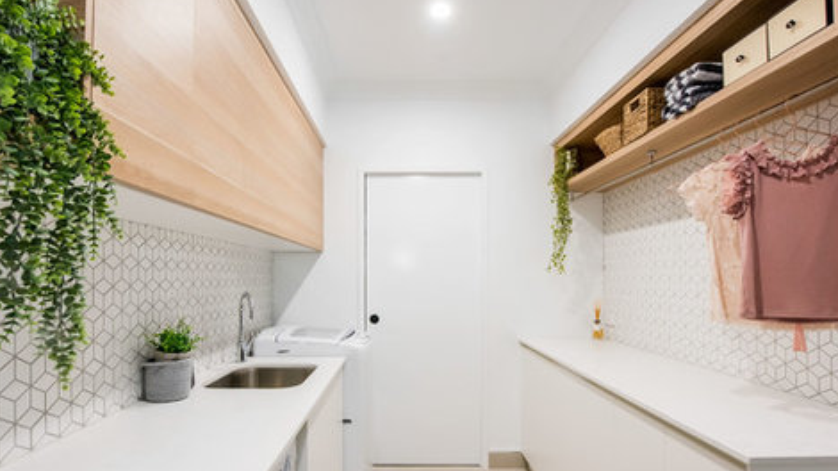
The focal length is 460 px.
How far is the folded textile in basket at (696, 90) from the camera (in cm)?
168.8
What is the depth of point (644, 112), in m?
2.018
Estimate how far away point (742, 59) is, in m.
1.451
